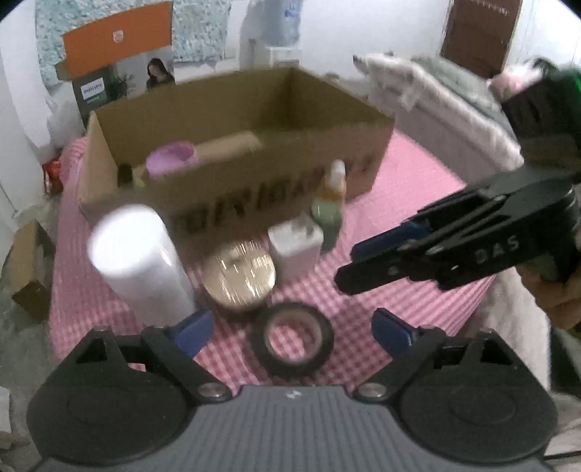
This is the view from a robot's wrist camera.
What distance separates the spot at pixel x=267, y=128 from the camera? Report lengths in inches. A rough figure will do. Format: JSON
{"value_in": 16}
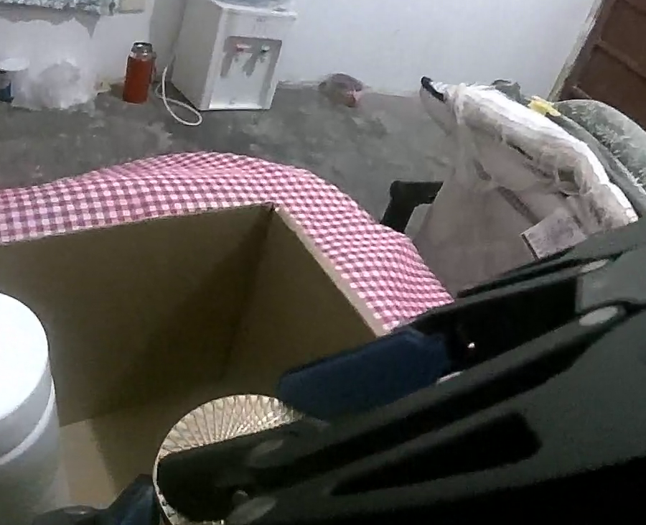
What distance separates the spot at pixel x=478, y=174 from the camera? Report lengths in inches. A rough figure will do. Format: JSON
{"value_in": 26}
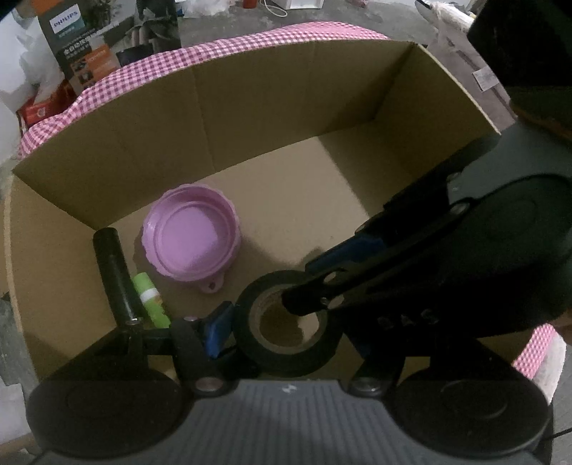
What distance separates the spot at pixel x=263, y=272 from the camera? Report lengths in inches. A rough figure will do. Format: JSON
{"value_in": 7}
